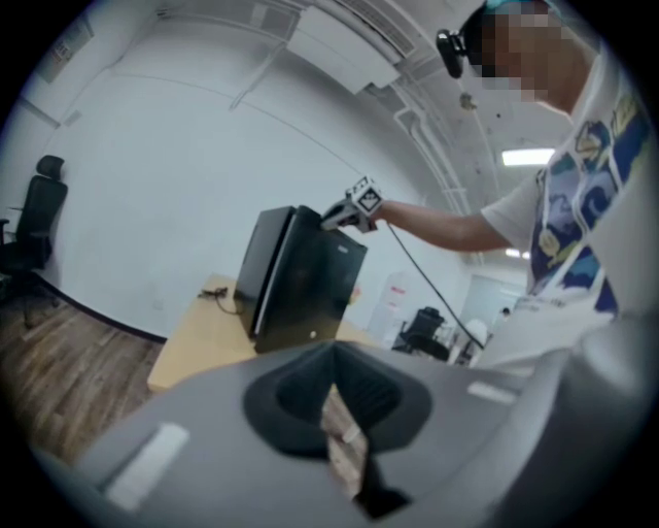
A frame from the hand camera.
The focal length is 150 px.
How far off is the surface at (344, 303) from whoever took this picture?

roughly 26.3 inches

How far apart, point to point, are the fridge at (300, 273) and the surface at (429, 301)?

roughly 121.6 inches

which one is more distant the surface at (429, 301) or the surface at (234, 320)

the surface at (429, 301)

